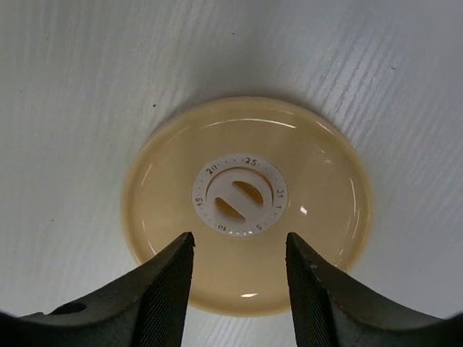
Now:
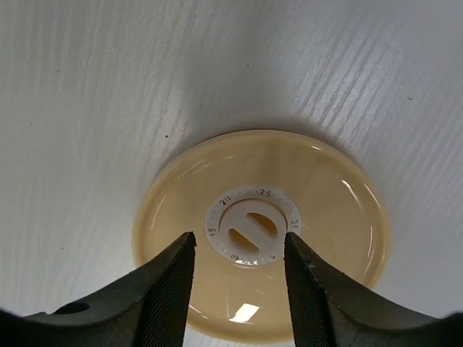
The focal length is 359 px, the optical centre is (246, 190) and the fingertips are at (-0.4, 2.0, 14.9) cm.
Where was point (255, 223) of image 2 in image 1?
[241, 192]
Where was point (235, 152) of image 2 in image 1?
[221, 119]
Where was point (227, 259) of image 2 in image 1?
[214, 230]
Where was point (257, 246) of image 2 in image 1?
[244, 215]
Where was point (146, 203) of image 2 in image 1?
[132, 172]
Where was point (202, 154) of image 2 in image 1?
[189, 121]
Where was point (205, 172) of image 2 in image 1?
[192, 139]
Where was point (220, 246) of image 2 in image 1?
[207, 216]
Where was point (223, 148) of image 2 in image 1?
[209, 114]
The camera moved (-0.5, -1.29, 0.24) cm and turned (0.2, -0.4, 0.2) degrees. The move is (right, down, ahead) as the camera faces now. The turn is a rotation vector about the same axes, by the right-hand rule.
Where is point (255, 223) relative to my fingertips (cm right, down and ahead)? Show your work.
Same point in image 1: (241, 192)
Lens distortion: small
With the camera's turn undone = (241, 192) rotated by (-0.2, 0.4, -0.2) degrees = (244, 193)
Parallax in y = 193 - 223 = -30 px
Pixels from centre = 193 - 190 = 3 px
Depth = (focal length × move down - pixels from centre × move ahead) / parallax = (359 × (-1.29) - 3 × 0.24) / (-30) = (-463.11 - 0.72) / (-30) = -463.83 / (-30) = 15.5 cm
Right of the camera = (x - centre x) × depth / focal length = (255 - 246) × 15.5 / 359 = 0.4 cm
Down from the camera = (y - centre y) × depth / focal length = (223 - 190) × 15.5 / 359 = 1.4 cm
From the fingertips = (right, down, depth) - fingertips = (0.4, 1.4, 15.5) - (-0.4, 2.0, 14.9) = (0.8, -0.6, 0.6) cm
Between the fingers? maybe
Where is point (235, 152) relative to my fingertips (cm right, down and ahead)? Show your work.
Same point in image 1: (221, 119)
Lens distortion: small
With the camera's turn undone = (221, 119) rotated by (-0.2, 0.4, -0.2) degrees = (223, 120)
Parallax in y = 120 - 152 = -32 px
Pixels from centre = 120 - 190 = -70 px
Depth = (focal length × move down - pixels from centre × move ahead) / parallax = (359 × (-1.29) - (-70) × 0.24) / (-32) = (-463.11 - (-16.8)) / (-32) = -446.31 / (-32) = 13.9 cm
Right of the camera = (x - centre x) × depth / focal length = (235 - 246) × 13.9 / 359 = -0.4 cm
Down from the camera = (y - centre y) × depth / focal length = (152 - 190) × 13.9 / 359 = -1.5 cm
From the fingertips = (right, down, depth) - fingertips = (-0.4, -1.5, 13.9) - (-0.4, 2.0, 14.9) = (0.0, -3.5, -1.0) cm
Between the fingers? no
